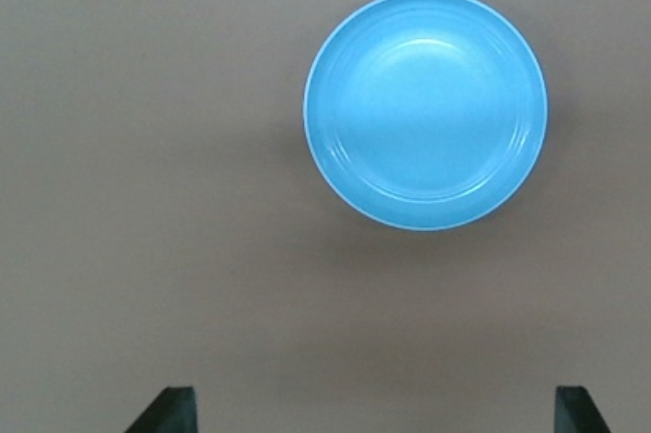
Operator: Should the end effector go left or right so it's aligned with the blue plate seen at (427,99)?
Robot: Right.
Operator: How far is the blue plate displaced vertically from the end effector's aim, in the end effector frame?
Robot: 0.090 m up.
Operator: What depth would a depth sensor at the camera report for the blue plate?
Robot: Roughly 0.507 m.
